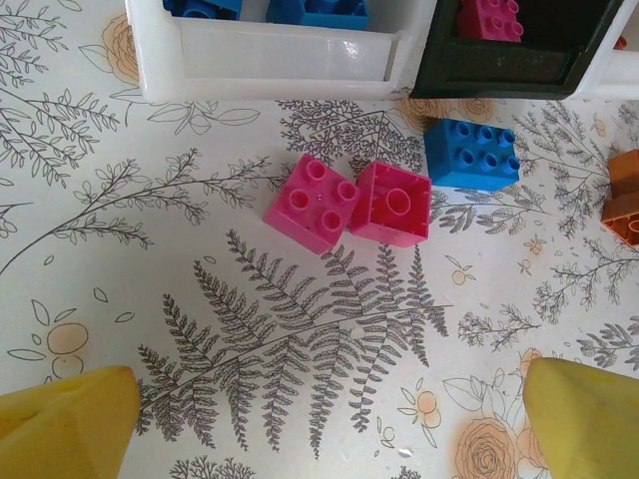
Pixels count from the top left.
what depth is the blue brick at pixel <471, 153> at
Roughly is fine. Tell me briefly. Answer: It's roughly 20 cm from the lens.
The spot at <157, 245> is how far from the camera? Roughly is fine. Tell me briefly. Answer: It's roughly 16 cm from the lens.
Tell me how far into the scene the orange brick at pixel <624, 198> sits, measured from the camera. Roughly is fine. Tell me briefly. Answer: 26 cm or so.
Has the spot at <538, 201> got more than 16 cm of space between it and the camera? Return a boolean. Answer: True
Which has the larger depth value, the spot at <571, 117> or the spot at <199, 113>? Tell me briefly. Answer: The spot at <571, 117> is further.
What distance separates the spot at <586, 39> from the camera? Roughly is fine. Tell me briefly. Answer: Roughly 22 cm.
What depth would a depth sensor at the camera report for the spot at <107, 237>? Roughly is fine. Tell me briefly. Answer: It's about 15 cm away.
